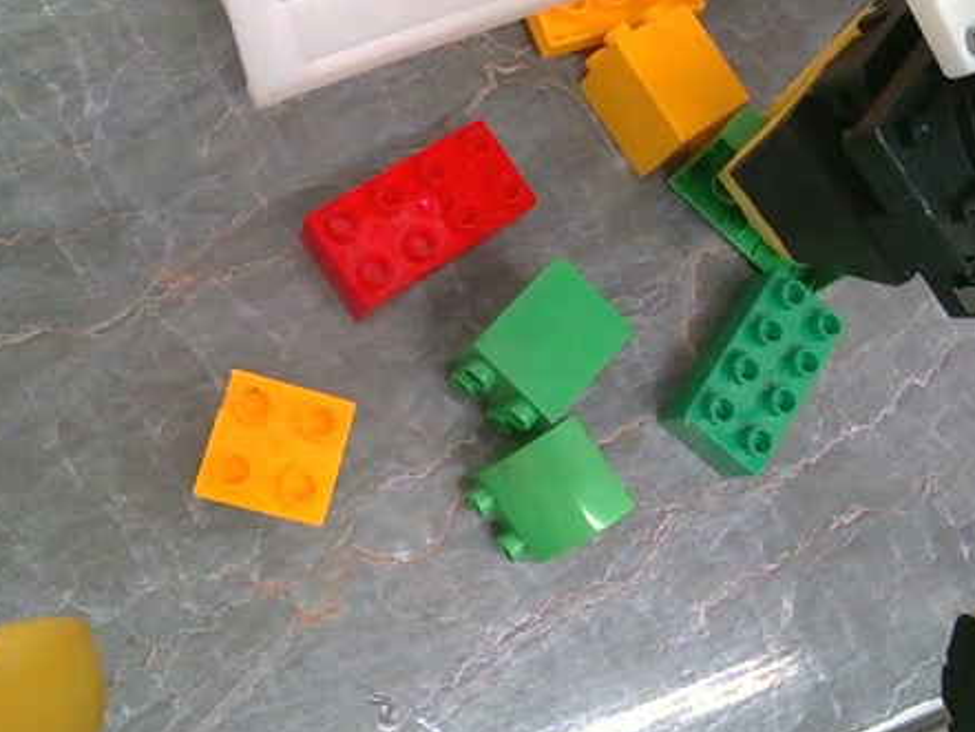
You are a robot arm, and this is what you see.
[request] Sweeping your gaze from the left side of the picture, which of the orange block near (273, 461) or the orange lego near (575, 25) would you notice earlier?
1: the orange block 2: the orange lego
[reply] 1
[request] Scanning the image from right to left, is the green brick near (748, 388) passed before the red lego near (438, 202)?
1: no 2: yes
[reply] 2
[request] If the arm adds an item to the left end of the row formed by the green brick near (748, 388) and the orange lego near (575, 25), which one does it go next to, the green brick near (748, 388) or the orange lego near (575, 25)?
1: the orange lego 2: the green brick
[reply] 1
[request] Counting items across the picture from one side, which side, right or left, should you count from for the orange block near (273, 461) to be counted after the red lego near (438, 202)?
1: left 2: right
[reply] 2
[request] If the photo were read like a map with north at the top, which of the orange block near (273, 461) or the orange lego near (575, 25) would be further north?
1: the orange block 2: the orange lego
[reply] 2
